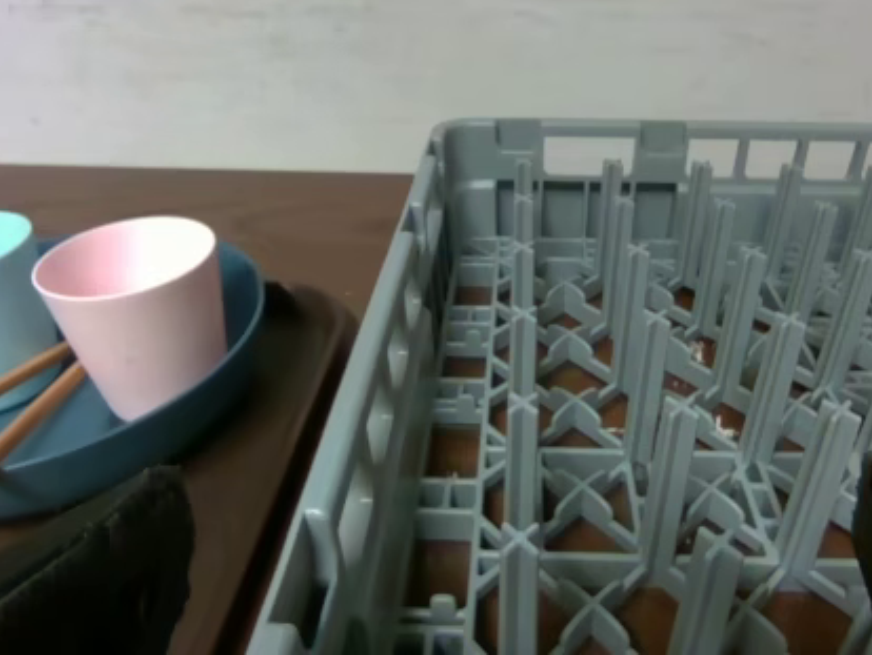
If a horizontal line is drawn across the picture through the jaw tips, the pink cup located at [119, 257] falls above it.
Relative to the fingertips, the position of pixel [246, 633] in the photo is lower.
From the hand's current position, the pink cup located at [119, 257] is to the left.
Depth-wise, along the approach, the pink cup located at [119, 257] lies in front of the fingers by 9 in.
